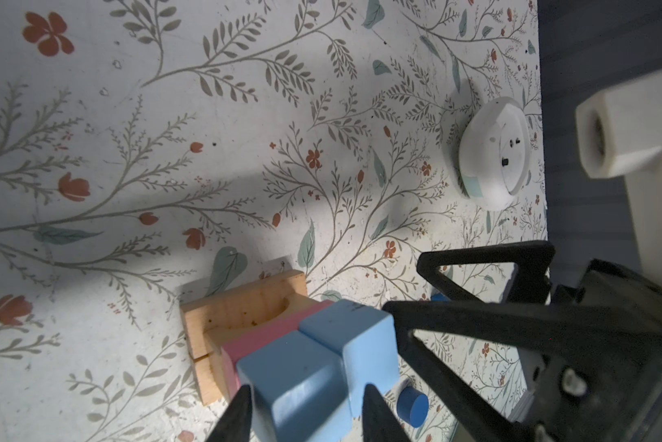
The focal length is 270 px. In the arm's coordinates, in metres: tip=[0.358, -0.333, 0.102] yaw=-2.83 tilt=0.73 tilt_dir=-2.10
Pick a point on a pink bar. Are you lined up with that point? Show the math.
Pink bar: at (283, 326)
Going straight down, the gripper lands at: (304, 403)
Error right in the image: about 0.009 m (measured in the arm's xy plane; from this camera angle, the point appears left of the landing spot)
Error up in the image: about 0.016 m
Image right, in the arm's axes = (cos(yaw), sin(yaw)) = (cos(-2.83), sin(-2.83)) = (-0.952, -0.307)
Image up, in the arm's axes = (-sin(yaw), cos(yaw)) = (0.307, -0.952)
Move = error right * image right + error up * image up = 0.009 * (-0.952, -0.307) + 0.016 * (0.307, -0.952) = (-0.004, -0.018) m
Goal = tip + move = (0.358, -0.333) + (-0.004, -0.018) = (0.354, -0.351) m
Distance to move = sqrt((-0.004)^2 + (-0.018)^2) = 0.018 m
Lined up (within 0.02 m)? 0.018 < 0.02, so yes
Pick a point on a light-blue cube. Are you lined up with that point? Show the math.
Light-blue cube: at (350, 328)
Going straight down, the gripper lands at: (304, 403)
Error right in the image: about 0.024 m
Error up in the image: about 0.020 m
Image right, in the arm's axes = (cos(yaw), sin(yaw)) = (cos(-2.83), sin(-2.83)) = (-0.952, -0.307)
Image up, in the arm's axes = (-sin(yaw), cos(yaw)) = (0.307, -0.952)
Move = error right * image right + error up * image up = 0.024 * (-0.952, -0.307) + 0.020 * (0.307, -0.952) = (-0.017, -0.026) m
Goal = tip + move = (0.358, -0.333) + (-0.017, -0.026) = (0.341, -0.359) m
Distance to move = sqrt((-0.017)^2 + (-0.026)^2) = 0.031 m
Lined up (within 0.02 m)? 0.031 >= 0.02, so no
